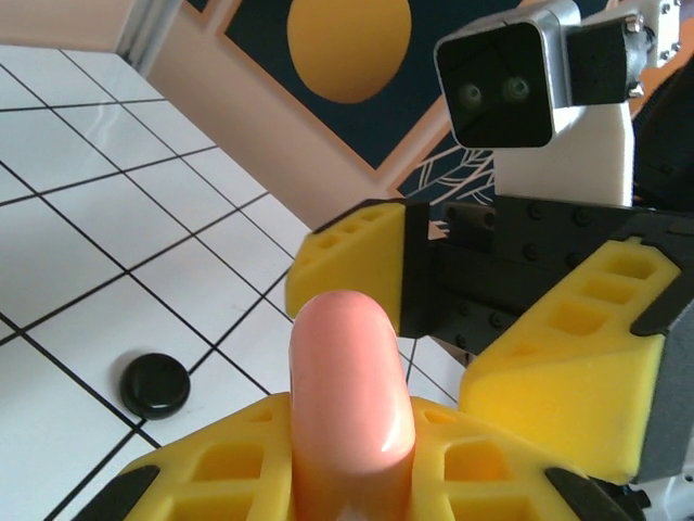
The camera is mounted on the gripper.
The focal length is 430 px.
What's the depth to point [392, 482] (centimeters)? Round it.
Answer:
Along the camera's viewing axis, point [392, 482] is 6 centimeters out.
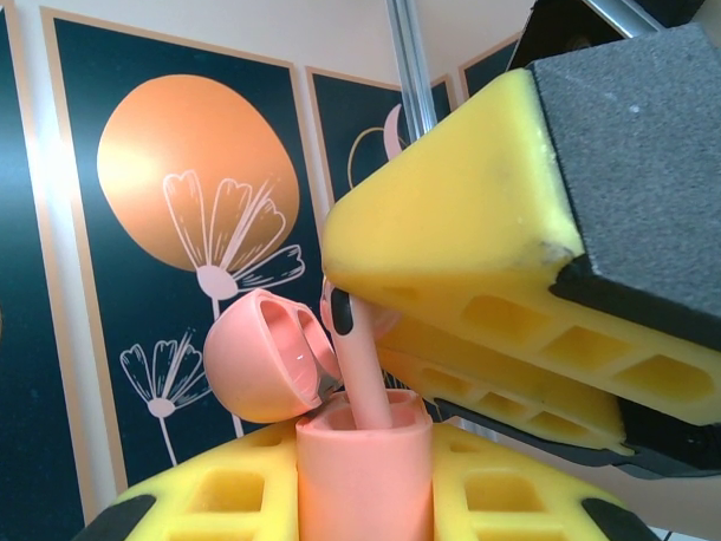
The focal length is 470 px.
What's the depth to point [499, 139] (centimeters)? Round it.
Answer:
Along the camera's viewing axis, point [499, 139] is 6 centimeters out.
